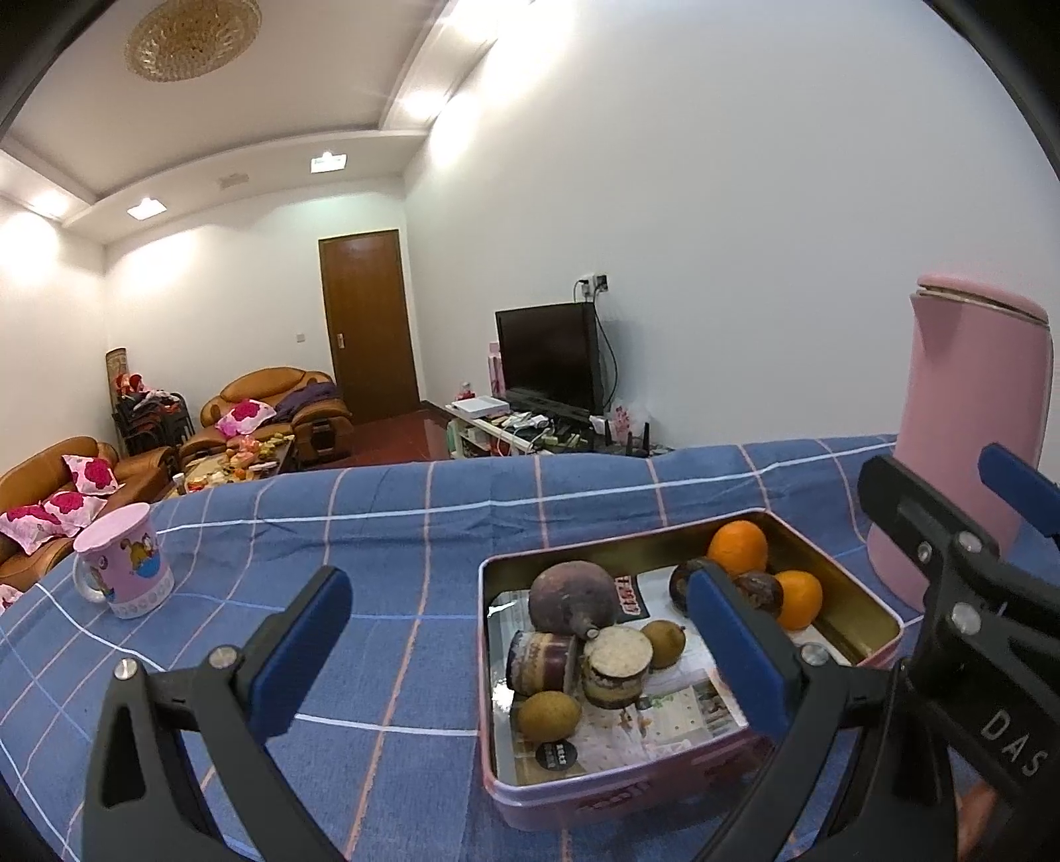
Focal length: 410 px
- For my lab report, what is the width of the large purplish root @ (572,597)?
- About 4.9 cm
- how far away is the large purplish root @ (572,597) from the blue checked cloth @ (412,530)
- About 15.1 cm
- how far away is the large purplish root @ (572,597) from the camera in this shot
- About 20.2 cm
